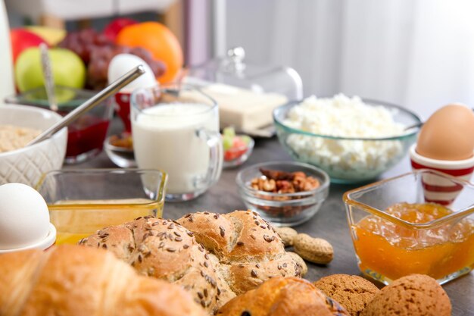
The depth of the braided seeded bread loaf seen at 202,251 is 62.2 centimeters.
In the real scene, the clear glass bowl seen at 352,146 and the braided seeded bread loaf seen at 202,251 are separated by 30.1 centimeters, point to point.
The clear glass bowl seen at 352,146 appears at a camera distance of 87.8 centimeters.
The glass of milk seen at 177,137 and point 102,120 are 15.2 centimeters apart.
The picture puts the glass of milk at a depth of 85.0 centimeters.
Measured from the camera, the glass bowl of cottage cheese seen at 346,135 is 90.1 centimeters away.
